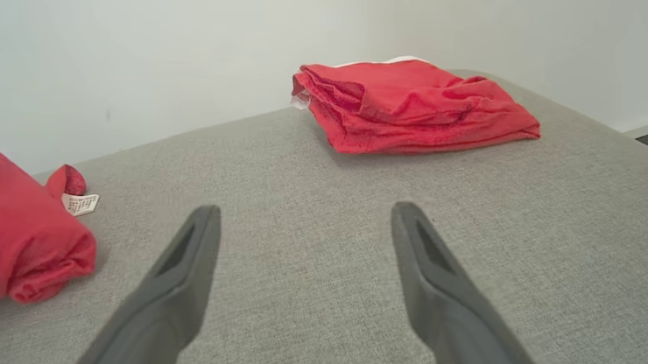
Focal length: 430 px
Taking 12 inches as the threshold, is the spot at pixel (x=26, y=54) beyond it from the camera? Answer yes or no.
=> yes
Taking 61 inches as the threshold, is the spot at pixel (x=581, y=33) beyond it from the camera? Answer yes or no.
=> no
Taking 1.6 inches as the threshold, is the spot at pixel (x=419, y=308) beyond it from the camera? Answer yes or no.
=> yes
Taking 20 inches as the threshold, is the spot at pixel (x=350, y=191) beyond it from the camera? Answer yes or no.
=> no
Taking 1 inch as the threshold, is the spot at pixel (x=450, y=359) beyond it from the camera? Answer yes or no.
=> yes
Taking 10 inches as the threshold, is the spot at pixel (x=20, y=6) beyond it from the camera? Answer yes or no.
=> yes
